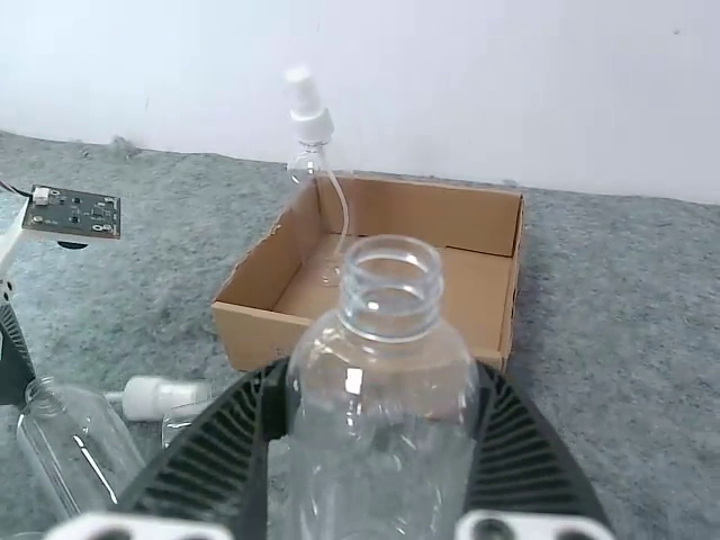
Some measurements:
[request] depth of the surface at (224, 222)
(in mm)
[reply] From the lens, the surface at (224, 222) is about 445 millimetres away.
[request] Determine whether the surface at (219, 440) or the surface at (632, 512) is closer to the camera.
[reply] Of the surface at (219, 440) and the surface at (632, 512), the shallower in depth is the surface at (219, 440).
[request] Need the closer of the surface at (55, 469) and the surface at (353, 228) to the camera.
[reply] The nearer to the camera, of the surface at (55, 469) and the surface at (353, 228), is the surface at (55, 469).
